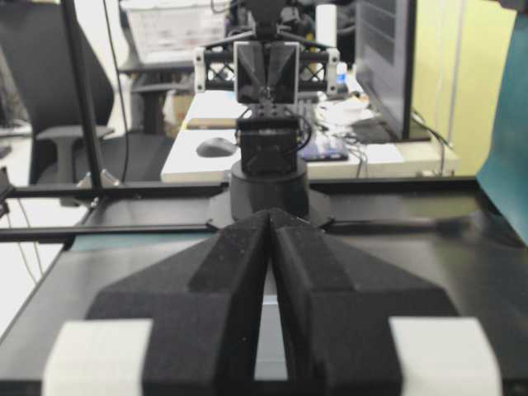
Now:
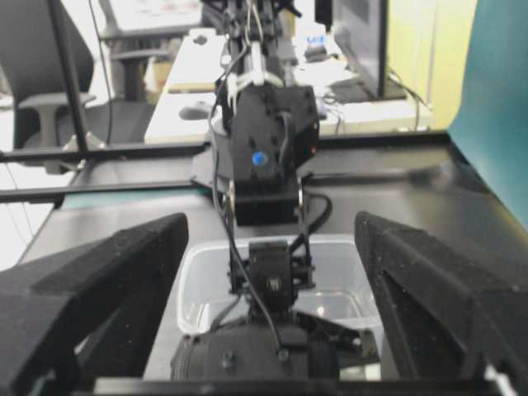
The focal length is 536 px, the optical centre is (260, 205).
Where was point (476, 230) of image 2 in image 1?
[511, 289]
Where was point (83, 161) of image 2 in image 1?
[97, 199]
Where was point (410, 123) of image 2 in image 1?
[435, 166]
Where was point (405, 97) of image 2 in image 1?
[429, 139]
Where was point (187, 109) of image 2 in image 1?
[205, 145]
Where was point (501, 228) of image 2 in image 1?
out of view
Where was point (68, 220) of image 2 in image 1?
[77, 263]
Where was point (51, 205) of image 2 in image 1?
[60, 246]
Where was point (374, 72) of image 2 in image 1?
[399, 112]
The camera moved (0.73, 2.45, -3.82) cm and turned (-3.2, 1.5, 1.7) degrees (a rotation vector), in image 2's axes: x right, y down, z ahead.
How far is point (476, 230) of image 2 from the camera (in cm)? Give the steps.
In image 1: (511, 289)
Lens distortion: small
Without the rotation = (511, 289) rotated by (3.2, -1.5, -1.7) degrees = (494, 251)
Shift in y = 251 - 230 = 21 px
Pixels from centre = 251 - 205 = 46 px
Depth = (focal length * move down - pixels from centre * move ahead) / shift = (536 * 2.45 - 46 * (-3.82)) / 21 = (1313.2 - (-175.72)) / 21 = 1488.92 / 21 = 70.9 cm
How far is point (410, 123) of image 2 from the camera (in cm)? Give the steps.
In image 1: (435, 166)
Lens distortion: small
Without the rotation = (435, 166) rotated by (3.2, -1.5, -1.7) degrees = (419, 131)
Shift in x = 419 - 410 = 9 px, too small to triangulate
Depth ≈ 122.4 cm
